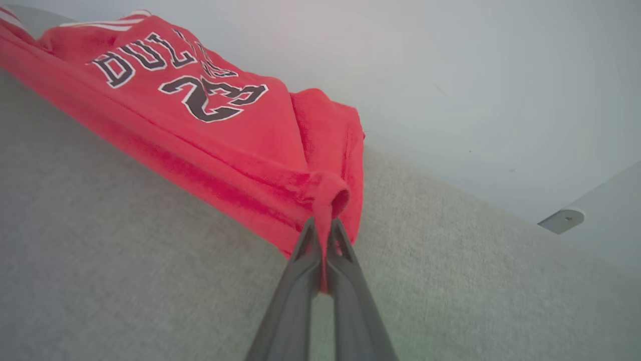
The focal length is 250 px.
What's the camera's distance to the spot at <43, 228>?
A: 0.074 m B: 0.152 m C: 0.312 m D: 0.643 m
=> B
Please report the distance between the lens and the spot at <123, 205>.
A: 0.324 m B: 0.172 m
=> B
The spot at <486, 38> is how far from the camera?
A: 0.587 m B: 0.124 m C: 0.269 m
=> C
